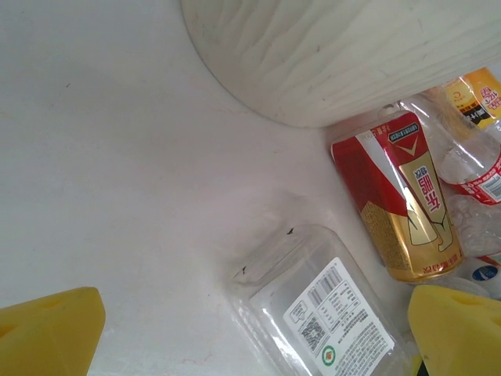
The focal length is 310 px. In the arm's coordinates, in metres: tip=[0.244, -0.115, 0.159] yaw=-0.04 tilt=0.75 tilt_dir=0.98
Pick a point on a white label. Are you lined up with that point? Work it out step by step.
White label: pixel (331, 319)
Going straight down, the gripper lands at: (170, 267)
Gap right in the image ≈ 0.102 m
Gap up in the image ≈ -0.036 m
Image right, in the arm's axes = (cos(yaw), sin(yaw)) = (cos(-0.04), sin(-0.04)) = (0.999, -0.040)
Image up, in the arm's axes = (-sin(yaw), cos(yaw)) = (0.040, 0.999)
Move = gap right × image right + gap up × image up = 0.102 × (0.999, -0.040) + (-0.036) × (0.040, 0.999) = (0.100, -0.040) m
New position = tip + move = (0.244, -0.115) + (0.100, -0.040) = (0.344, -0.155) m
Length of the move = √(0.100² + (-0.040)²) = 0.108 m
Lined up (within 0.02 m)? 0.108 ≥ 0.02, so no
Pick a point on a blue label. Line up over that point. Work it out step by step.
Blue label: pixel (484, 273)
Going straight down, the gripper lands at: (170, 267)
Gap right in the image ≈ 0.325 m
Gap up in the image ≈ -0.020 m
Image right, in the arm's axes = (cos(yaw), sin(yaw)) = (cos(-0.04), sin(-0.04)) = (0.999, -0.040)
Image up, in the arm's axes = (-sin(yaw), cos(yaw)) = (0.040, 0.999)
Move = gap right × image right + gap up × image up = 0.325 × (0.999, -0.040) + (-0.020) × (0.040, 0.999) = (0.324, -0.033) m
New position = tip + move = (0.244, -0.115) + (0.324, -0.033) = (0.568, -0.148) m
Length of the move = √(0.324² + (-0.033)²) = 0.326 m
Lined up to begin with (within 0.02 m)? 0.326 ≥ 0.02, so no
